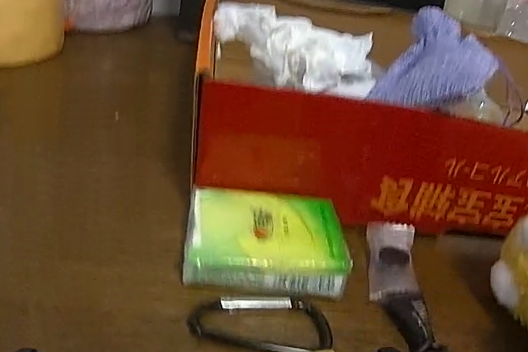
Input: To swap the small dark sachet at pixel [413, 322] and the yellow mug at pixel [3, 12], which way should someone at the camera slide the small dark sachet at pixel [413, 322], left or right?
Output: left
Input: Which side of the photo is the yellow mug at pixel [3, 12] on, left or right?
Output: left
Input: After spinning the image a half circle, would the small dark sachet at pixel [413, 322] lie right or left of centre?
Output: left
